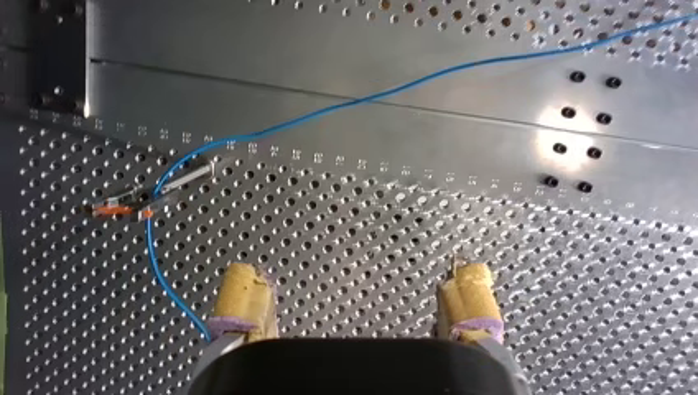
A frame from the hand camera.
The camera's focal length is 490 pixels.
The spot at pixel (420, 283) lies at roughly 0.470 metres from the camera.
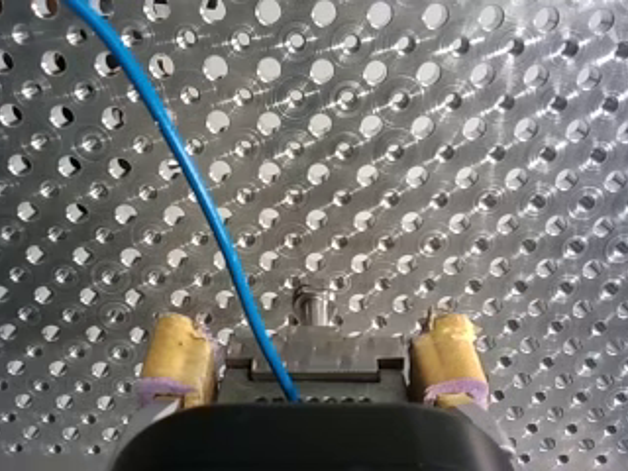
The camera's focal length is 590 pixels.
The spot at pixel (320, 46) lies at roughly 0.219 metres from the camera.
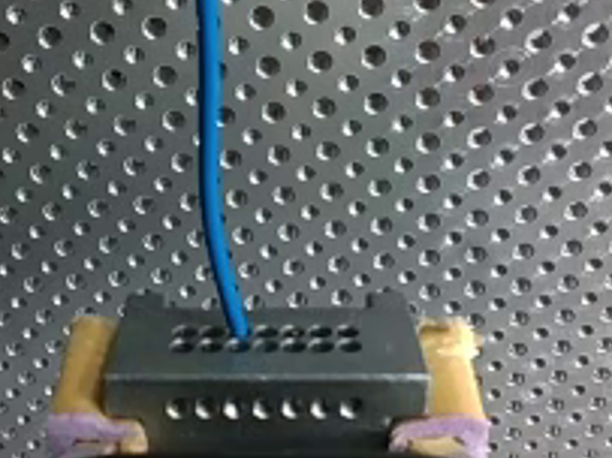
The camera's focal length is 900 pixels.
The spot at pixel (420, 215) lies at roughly 0.387 metres from the camera.
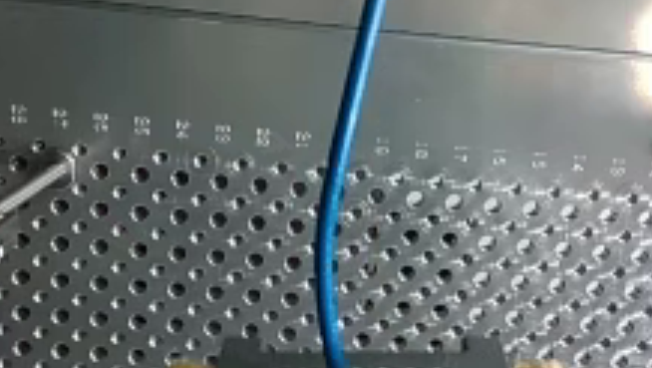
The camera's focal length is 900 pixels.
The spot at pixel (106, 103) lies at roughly 0.450 metres from the camera.
